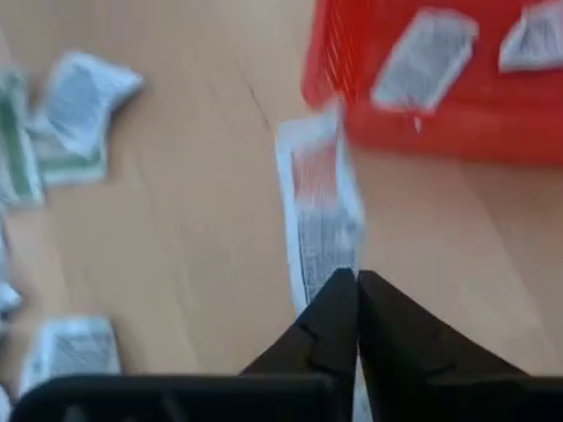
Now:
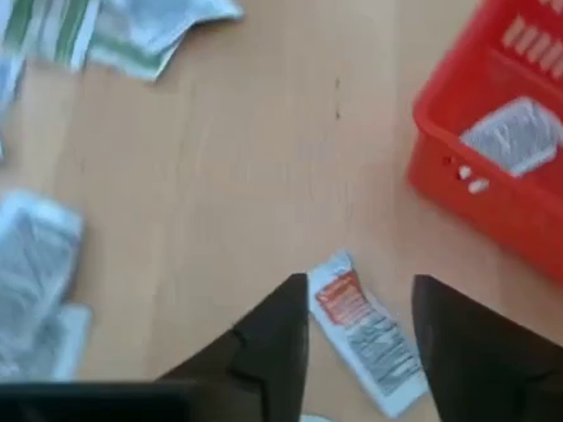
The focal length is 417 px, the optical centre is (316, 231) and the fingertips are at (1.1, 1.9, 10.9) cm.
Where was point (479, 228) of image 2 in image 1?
[434, 155]
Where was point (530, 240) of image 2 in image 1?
[477, 146]
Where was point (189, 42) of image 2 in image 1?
[115, 128]
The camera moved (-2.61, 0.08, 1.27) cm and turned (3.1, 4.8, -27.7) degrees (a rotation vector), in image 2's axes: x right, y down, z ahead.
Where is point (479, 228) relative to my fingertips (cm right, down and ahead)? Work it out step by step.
Match in image 1: (434, 155)
Lens distortion: small
Corrected for the turn = (434, 155) rotated by (-3.1, -4.8, 27.7) degrees = (414, 232)
Parallax in x = 414 - 479 = -65 px
Pixels from centre = 414 - 316 = 98 px
Depth = (focal length * move right - pixels from centre * move ahead) / parallax = (417 * (-2.61) - 98 * 1.27) / (-65) = (-1088.37 - 124.46) / (-65) = -1212.83 / (-65) = 18.7 cm
Right of the camera = (x - centre x) * depth / focal length = (479 - 316) * 18.7 / 417 = 7.3 cm
Down from the camera = (y - centre y) * depth / focal length = (228 - 231) * 18.7 / 417 = -0.1 cm
Offset = (right, down, depth) - fingertips = (7.3, -0.1, 18.7) - (1.1, 1.9, 10.9) = (6.2, -2.0, 7.8) cm
Between the fingers? no
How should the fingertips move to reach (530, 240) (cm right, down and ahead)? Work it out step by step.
Match in image 1: (477, 146)
Lens distortion: small
Corrected for the turn = (477, 146) rotated by (-3.1, -4.8, 27.7) degrees = (453, 244)
Parallax in x = 453 - 530 = -77 px
Pixels from centre = 453 - 316 = 137 px
Depth = (focal length * move right - pixels from centre * move ahead) / parallax = (417 * (-2.61) - 137 * 1.27) / (-77) = (-1088.37 - 173.99) / (-77) = -1262.36 / (-77) = 16.4 cm
Right of the camera = (x - centre x) * depth / focal length = (530 - 316) * 16.4 / 417 = 8.4 cm
Down from the camera = (y - centre y) * depth / focal length = (240 - 231) * 16.4 / 417 = 0.4 cm
Offset = (right, down, depth) - fingertips = (8.4, 0.4, 16.4) - (1.1, 1.9, 10.9) = (7.3, -1.5, 5.5) cm
Between the fingers? no
